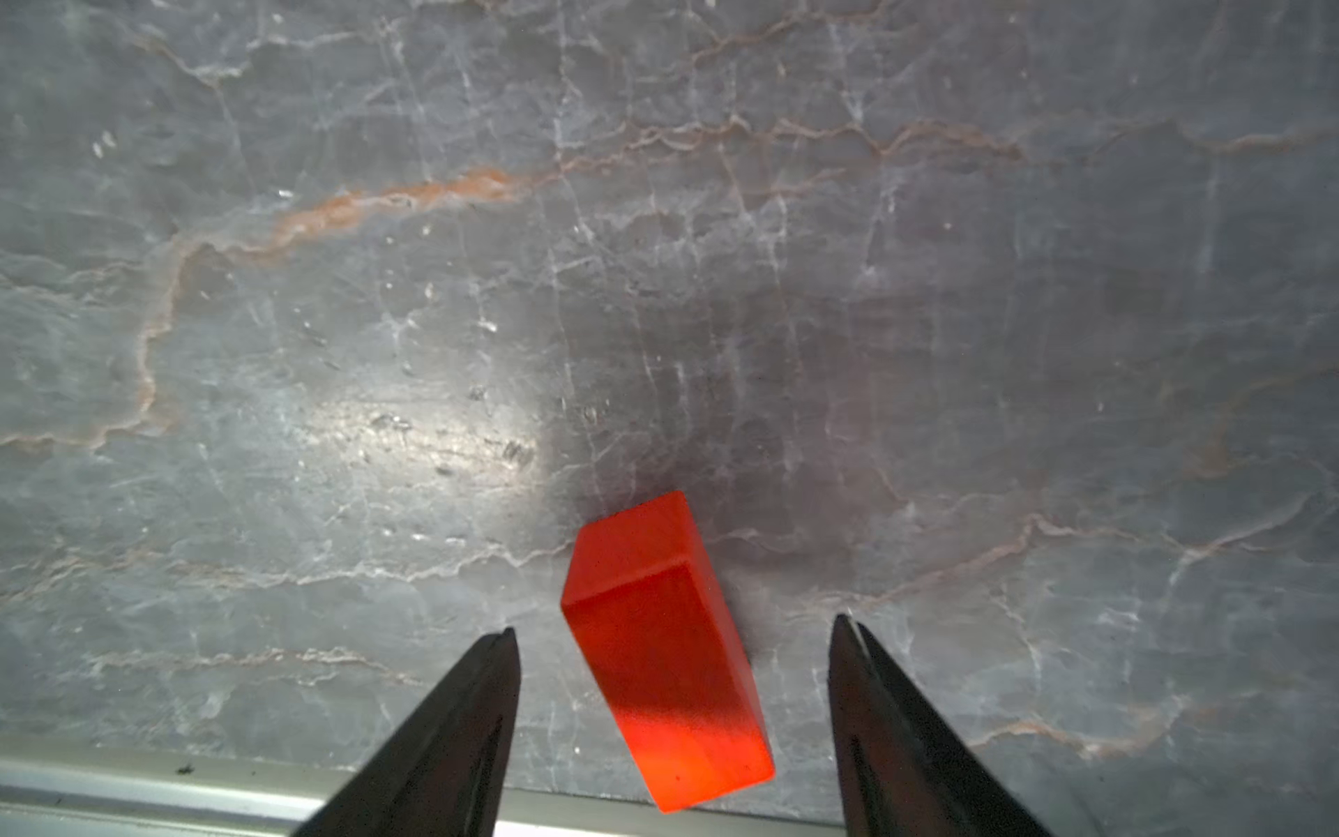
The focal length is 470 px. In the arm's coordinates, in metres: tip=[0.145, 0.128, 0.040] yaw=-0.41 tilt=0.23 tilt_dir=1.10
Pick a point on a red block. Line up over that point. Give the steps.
Red block: at (664, 653)
Where the gripper would land: (661, 661)
Gap right in the image ≈ 0.001 m
Gap up in the image ≈ 0.003 m
Image right, in the arm's axes = (cos(yaw), sin(yaw)) = (cos(-0.41), sin(-0.41)) = (0.917, -0.399)
Image up, in the arm's axes = (-sin(yaw), cos(yaw)) = (0.399, 0.917)
Move = gap right × image right + gap up × image up = 0.001 × (0.917, -0.399) + 0.003 × (0.399, 0.917) = (0.002, 0.002) m
New position = tip + move = (0.145, 0.128) + (0.002, 0.002) = (0.147, 0.130) m
Distance to move = √(0.002² + 0.002²) = 0.003 m
Already lined up (within 0.02 m)? 0.003 < 0.02, so yes
